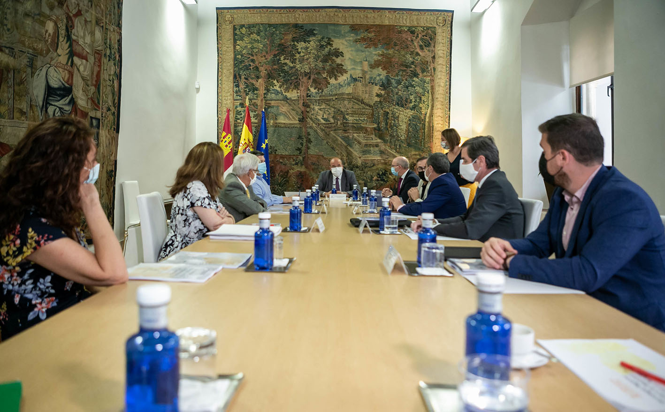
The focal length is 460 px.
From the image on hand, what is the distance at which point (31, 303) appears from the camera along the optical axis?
5.03 feet

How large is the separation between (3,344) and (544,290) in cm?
150

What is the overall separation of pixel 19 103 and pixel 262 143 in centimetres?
480

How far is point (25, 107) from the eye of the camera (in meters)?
3.66

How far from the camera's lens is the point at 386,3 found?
27.7 feet

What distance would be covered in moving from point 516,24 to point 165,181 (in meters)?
5.66

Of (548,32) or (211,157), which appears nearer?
(211,157)

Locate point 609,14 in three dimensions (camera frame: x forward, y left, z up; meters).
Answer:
(5.37, -3.26, 2.25)

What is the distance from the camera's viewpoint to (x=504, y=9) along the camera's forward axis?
7117mm

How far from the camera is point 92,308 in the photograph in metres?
1.28

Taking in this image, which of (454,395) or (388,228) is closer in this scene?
(454,395)

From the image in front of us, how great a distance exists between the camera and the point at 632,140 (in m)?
4.53

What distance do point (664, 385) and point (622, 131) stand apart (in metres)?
4.62

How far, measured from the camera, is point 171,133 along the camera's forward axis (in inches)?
281

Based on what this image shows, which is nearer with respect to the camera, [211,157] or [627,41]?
[211,157]

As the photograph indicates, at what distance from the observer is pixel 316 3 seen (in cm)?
843

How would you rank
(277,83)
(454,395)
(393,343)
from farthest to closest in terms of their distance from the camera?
(277,83) > (393,343) > (454,395)

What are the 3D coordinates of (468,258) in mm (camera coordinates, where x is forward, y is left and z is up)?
(2000, -593, -231)

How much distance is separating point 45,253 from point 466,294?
1.37 metres

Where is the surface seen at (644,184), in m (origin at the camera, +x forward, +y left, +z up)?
(4.38, -2.99, 0.20)

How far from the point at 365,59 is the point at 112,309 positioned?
7886 mm

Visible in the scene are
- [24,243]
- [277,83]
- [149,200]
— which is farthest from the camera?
[277,83]

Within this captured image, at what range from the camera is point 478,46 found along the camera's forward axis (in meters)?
8.24
